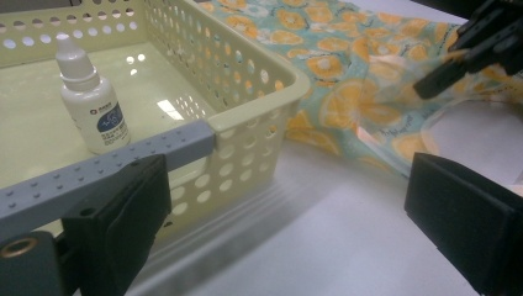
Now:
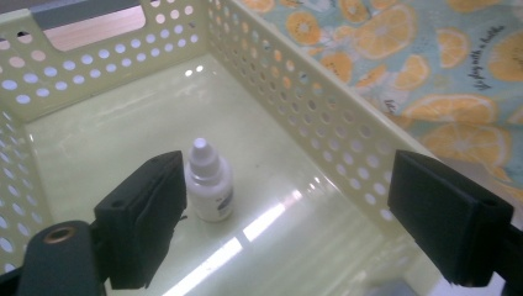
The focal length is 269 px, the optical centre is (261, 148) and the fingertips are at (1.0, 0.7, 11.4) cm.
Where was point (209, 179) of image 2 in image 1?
[77, 81]
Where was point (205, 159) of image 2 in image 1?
[70, 54]
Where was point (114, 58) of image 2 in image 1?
[48, 30]
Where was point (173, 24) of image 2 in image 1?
[110, 7]
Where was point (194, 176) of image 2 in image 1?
[63, 78]
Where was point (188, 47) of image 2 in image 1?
[127, 33]
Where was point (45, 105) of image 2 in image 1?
out of view
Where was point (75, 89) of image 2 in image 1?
[5, 53]
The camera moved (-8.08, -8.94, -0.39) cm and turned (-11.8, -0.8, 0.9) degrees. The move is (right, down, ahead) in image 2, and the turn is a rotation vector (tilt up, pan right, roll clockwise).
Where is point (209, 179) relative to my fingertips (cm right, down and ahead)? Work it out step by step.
In image 1: (77, 81)
Lens distortion: small
Corrected for the turn = (77, 81) rotated by (11.8, 0.8, -0.9) degrees = (67, 22)
Disparity in y = 22 - 179 = -157 px
Pixels from centre = 22 - 148 = -126 px
Depth = (focal length * move down - pixels from centre * move ahead) / disparity = (269 * (-8.94) - (-126) * (-0.39)) / (-157) = (-2404.86 - 49.14) / (-157) = -2454 / (-157) = 15.6 cm
Right of the camera = (x - centre x) * depth / focal length = (209 - 261) * 15.6 / 269 = -3.0 cm
Down from the camera = (y - centre y) * depth / focal length = (179 - 148) * 15.6 / 269 = 1.8 cm
Offset = (right, down, depth) - fingertips = (-3.0, 1.8, 15.6) - (1.0, 0.7, 11.4) = (-4.0, 1.1, 4.2) cm
Between the fingers? no
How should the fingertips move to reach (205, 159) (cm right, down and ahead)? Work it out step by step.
In image 1: (70, 54)
Lens distortion: small
Corrected for the turn = (70, 54) rotated by (11.8, 0.8, -0.9) degrees = (55, -9)
Disparity in y = -9 - 159 = -168 px
Pixels from centre = -9 - 148 = -157 px
Depth = (focal length * move down - pixels from centre * move ahead) / disparity = (269 * (-8.94) - (-157) * (-0.39)) / (-168) = (-2404.86 - 61.23) / (-168) = -2466.09 / (-168) = 14.7 cm
Right of the camera = (x - centre x) * depth / focal length = (205 - 261) * 14.7 / 269 = -3.1 cm
Down from the camera = (y - centre y) * depth / focal length = (159 - 148) * 14.7 / 269 = 0.6 cm
Offset = (right, down, depth) - fingertips = (-3.1, 0.6, 14.7) - (1.0, 0.7, 11.4) = (-4.1, -0.1, 3.3) cm
Between the fingers? no
